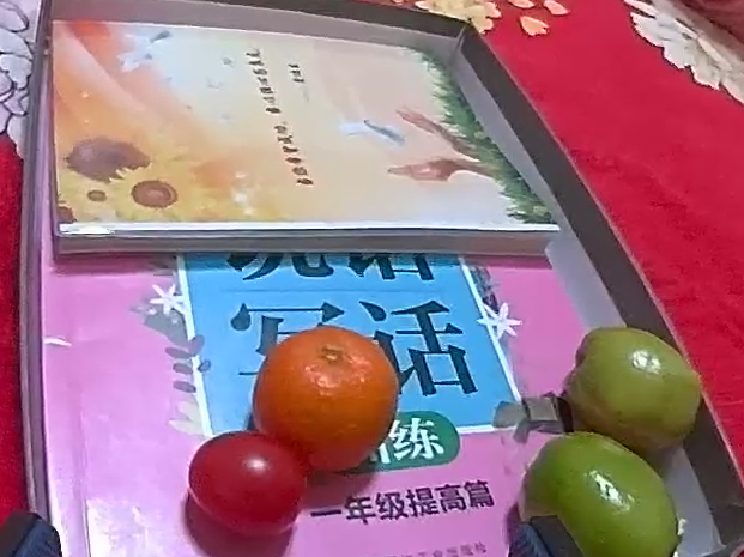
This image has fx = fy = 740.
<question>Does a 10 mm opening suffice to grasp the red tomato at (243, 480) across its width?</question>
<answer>no</answer>
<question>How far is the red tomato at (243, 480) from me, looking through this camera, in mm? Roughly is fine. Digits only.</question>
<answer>181</answer>
